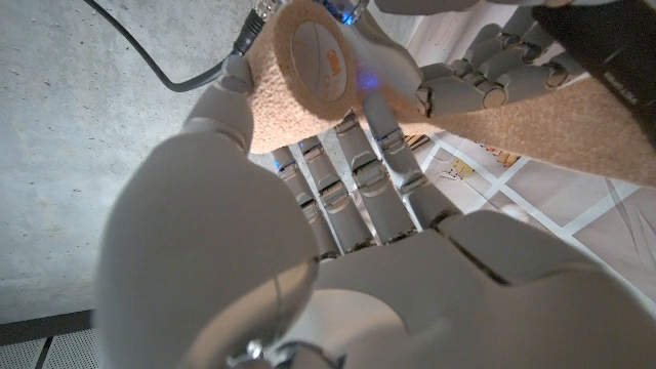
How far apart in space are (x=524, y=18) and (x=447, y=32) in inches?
27.00

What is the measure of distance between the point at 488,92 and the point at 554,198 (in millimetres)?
512

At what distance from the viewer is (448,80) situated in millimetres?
153

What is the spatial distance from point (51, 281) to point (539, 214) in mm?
1530

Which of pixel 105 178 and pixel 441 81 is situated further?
pixel 105 178

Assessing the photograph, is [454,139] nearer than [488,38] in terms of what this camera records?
No

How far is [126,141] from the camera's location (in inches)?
25.95

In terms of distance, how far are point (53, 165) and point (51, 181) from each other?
57 mm

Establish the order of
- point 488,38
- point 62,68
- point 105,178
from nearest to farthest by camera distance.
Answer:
point 488,38, point 62,68, point 105,178

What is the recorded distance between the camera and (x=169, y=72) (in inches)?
23.64

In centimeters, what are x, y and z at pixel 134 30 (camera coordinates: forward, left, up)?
(52.4, 43.2, 33.8)

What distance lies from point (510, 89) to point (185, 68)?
0.715 m

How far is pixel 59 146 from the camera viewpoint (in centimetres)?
60.3

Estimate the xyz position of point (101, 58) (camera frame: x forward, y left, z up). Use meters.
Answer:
(0.532, 0.515, 0.281)

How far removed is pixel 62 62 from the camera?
20.05 inches

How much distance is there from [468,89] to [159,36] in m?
0.691

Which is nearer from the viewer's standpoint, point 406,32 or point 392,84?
point 392,84

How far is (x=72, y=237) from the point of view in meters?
0.768

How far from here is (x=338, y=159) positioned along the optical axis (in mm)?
1044

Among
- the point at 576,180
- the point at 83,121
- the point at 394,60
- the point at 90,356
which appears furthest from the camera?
the point at 90,356

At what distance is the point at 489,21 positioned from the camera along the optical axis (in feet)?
1.962

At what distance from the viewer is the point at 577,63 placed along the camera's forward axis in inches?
4.93

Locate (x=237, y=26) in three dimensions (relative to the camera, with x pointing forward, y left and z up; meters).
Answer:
(0.599, 0.225, 0.396)
